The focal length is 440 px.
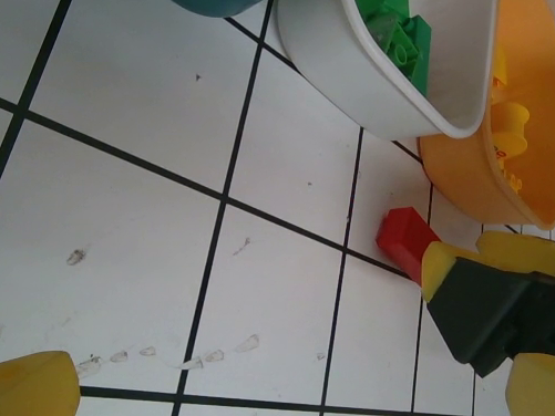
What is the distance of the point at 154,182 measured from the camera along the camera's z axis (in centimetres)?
20.7

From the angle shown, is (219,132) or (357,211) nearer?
(219,132)

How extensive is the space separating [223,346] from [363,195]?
0.490ft

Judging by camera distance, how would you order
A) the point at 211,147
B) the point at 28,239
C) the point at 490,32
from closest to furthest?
1. the point at 28,239
2. the point at 211,147
3. the point at 490,32

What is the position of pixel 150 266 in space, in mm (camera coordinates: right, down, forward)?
(-58, 27, 201)

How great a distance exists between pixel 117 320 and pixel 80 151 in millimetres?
74

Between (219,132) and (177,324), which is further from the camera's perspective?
(219,132)

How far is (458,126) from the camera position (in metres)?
0.289

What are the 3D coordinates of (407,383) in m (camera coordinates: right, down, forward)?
(0.097, 0.131, 0.321)

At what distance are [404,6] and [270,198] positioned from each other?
0.582 feet

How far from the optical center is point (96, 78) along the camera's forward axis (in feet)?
0.639

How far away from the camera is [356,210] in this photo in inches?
11.96

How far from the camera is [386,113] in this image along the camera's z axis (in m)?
0.282

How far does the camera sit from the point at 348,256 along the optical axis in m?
0.293

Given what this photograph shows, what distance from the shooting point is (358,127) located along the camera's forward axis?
1.037ft

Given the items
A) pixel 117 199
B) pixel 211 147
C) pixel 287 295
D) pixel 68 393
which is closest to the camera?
pixel 68 393

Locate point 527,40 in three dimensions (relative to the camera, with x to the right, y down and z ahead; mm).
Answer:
(268, -180, 463)

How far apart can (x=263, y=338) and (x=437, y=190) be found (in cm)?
22.2

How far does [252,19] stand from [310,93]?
0.192 feet

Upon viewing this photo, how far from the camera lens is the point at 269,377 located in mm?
238

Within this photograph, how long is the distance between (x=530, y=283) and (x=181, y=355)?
0.171m

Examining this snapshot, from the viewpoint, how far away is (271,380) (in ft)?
0.786

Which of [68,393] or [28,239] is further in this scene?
[28,239]
